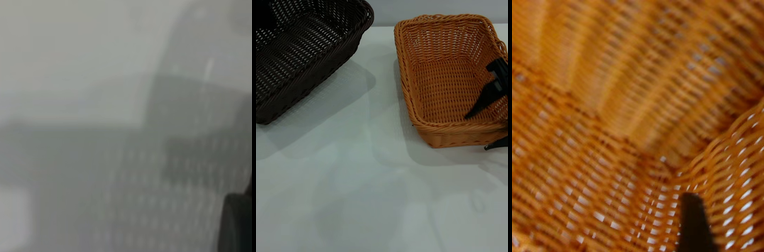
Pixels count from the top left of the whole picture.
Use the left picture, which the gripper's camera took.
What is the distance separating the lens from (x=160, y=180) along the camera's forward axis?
0.24 metres

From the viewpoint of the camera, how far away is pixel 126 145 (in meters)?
0.24

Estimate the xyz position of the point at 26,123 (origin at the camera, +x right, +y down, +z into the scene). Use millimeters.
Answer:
(-54, -1, 236)

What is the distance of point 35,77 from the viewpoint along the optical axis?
0.785 feet

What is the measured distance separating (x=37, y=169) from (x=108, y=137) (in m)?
0.04

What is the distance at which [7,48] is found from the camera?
0.787 feet

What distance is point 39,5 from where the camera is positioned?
0.24m

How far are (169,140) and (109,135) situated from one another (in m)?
0.03

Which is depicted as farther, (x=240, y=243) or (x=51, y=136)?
(x=51, y=136)

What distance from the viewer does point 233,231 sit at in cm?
10.8

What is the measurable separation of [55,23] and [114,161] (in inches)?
3.30

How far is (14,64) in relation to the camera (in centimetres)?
23.9

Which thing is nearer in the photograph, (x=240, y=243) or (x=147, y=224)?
(x=240, y=243)

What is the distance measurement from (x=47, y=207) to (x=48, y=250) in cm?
2.3

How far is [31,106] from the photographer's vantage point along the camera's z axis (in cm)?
23.8

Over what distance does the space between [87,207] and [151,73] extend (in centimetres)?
8.3

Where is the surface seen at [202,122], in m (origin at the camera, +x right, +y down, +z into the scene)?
(0.043, -0.002, 0.247)

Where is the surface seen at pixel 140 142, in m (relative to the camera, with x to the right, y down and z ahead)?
(0.008, 0.009, 0.242)

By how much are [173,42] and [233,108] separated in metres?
0.05

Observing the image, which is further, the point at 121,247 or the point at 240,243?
the point at 121,247

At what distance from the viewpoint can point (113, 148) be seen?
240 millimetres
